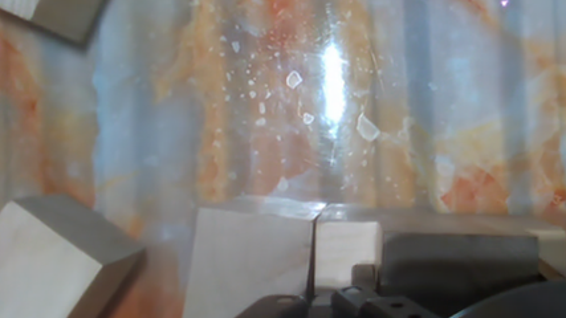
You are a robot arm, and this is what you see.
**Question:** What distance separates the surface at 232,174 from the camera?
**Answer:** Looks like 29.9 cm.

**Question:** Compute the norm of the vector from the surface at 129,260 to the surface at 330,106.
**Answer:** I'd say 11.8 cm.

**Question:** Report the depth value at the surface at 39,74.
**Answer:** Roughly 31.1 cm from the viewpoint.

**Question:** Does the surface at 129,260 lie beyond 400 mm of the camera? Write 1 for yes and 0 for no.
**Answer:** 0

